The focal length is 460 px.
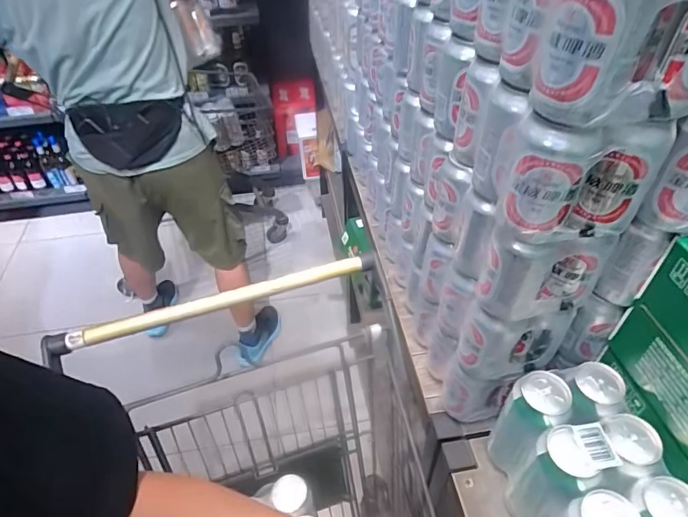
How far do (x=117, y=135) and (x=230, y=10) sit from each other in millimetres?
1228

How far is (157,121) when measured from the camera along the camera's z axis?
3.703 ft

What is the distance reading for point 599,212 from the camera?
407 mm

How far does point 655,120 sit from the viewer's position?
1.135ft

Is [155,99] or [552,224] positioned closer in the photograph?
[552,224]

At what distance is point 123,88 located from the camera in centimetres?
108.7

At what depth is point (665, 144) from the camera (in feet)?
1.222

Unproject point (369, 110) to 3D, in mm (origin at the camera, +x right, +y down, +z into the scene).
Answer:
(51, -299, 928)

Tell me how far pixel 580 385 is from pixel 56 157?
7.550 feet

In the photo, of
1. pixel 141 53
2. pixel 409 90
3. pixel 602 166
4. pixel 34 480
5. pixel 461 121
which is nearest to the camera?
pixel 34 480

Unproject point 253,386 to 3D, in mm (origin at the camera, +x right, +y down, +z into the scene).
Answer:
(-135, 189, 679)

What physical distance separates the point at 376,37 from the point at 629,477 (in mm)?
757

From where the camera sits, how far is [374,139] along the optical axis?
3.111 ft

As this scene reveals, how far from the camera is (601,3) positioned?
0.286 m

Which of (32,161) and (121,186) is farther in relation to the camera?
(32,161)

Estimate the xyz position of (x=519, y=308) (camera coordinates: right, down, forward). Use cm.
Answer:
(18.6, 5.3, 48.7)

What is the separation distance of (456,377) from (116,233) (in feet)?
3.926

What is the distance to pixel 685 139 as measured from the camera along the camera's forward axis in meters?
0.383

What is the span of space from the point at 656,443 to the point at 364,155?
0.707 meters

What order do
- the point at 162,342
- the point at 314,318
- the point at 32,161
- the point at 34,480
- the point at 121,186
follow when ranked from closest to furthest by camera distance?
the point at 34,480 < the point at 121,186 < the point at 162,342 < the point at 314,318 < the point at 32,161

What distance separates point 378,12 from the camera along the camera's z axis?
0.772 meters

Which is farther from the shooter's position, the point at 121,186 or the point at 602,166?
the point at 121,186

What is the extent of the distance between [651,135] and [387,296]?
0.438 m
